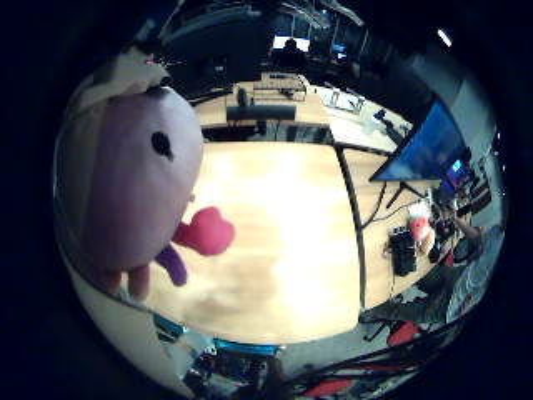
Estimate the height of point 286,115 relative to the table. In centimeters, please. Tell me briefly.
Relative to the table, the height of point 286,115 is 9.1 centimeters.
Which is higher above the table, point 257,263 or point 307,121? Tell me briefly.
Of point 257,263 and point 307,121, point 307,121 is higher.
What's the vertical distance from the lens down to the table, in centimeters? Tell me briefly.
The lens's height over the table is 39.3 centimeters.
